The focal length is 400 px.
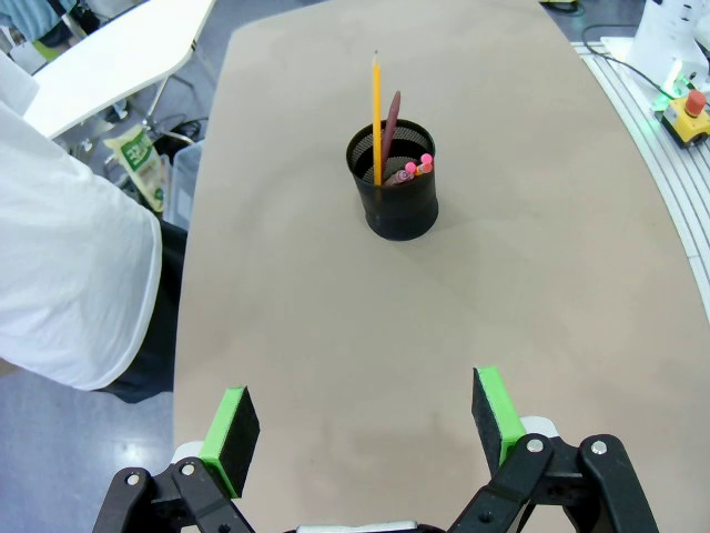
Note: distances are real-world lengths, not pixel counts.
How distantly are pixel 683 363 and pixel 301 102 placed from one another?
0.597 m

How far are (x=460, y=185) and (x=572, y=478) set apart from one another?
1.300ft

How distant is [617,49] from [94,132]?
11.095 ft

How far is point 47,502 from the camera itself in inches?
54.36

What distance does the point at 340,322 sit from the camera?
1.342 ft

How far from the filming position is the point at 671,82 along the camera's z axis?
0.535 m

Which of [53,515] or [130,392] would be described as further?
[53,515]

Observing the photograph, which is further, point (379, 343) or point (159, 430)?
point (159, 430)

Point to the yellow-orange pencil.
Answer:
(376, 111)

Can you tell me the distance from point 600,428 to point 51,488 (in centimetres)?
228.4

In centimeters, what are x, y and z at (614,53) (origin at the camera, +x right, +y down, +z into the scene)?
(54.9, -47.3, 63.5)

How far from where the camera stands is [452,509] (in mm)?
315

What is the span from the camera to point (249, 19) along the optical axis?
2415 mm

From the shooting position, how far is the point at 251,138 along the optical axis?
548mm

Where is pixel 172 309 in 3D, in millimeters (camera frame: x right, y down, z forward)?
(-321, 57, 655)

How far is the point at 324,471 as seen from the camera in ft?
1.155

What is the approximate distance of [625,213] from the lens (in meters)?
0.384

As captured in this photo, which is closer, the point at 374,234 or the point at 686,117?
the point at 374,234

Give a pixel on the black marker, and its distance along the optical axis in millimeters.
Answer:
(413, 172), 328 millimeters
